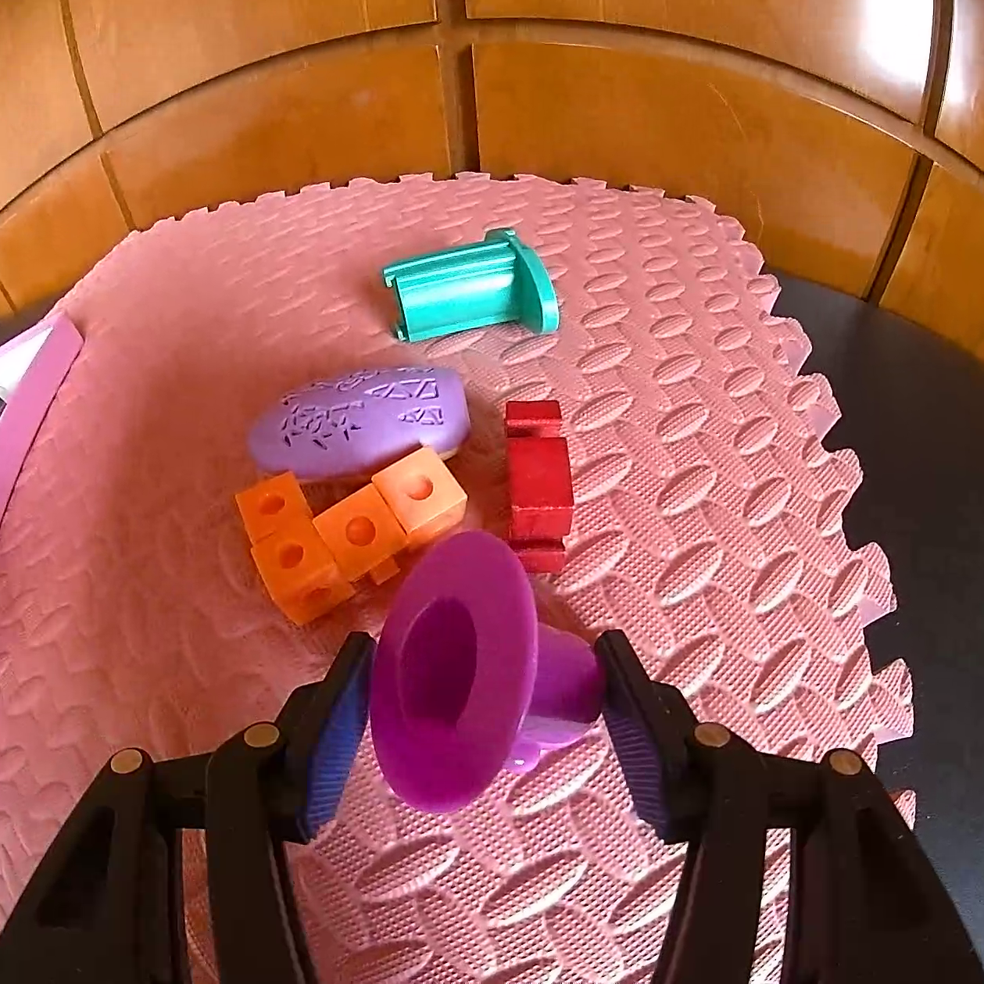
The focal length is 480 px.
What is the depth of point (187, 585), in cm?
13.8
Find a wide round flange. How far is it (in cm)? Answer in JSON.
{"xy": [456, 672], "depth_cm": 9.7}
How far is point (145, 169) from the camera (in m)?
0.295
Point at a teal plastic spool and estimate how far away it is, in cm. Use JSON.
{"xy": [471, 289], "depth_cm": 17.4}
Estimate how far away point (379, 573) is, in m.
0.129
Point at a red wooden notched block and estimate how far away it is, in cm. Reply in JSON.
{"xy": [536, 484], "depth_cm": 11.6}
